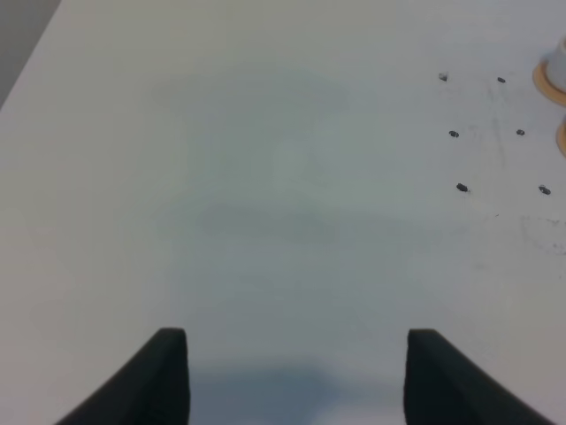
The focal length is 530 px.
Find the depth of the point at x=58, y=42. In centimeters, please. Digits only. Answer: 46.0
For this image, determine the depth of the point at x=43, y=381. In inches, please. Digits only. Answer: 11.1
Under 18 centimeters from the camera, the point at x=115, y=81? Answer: No
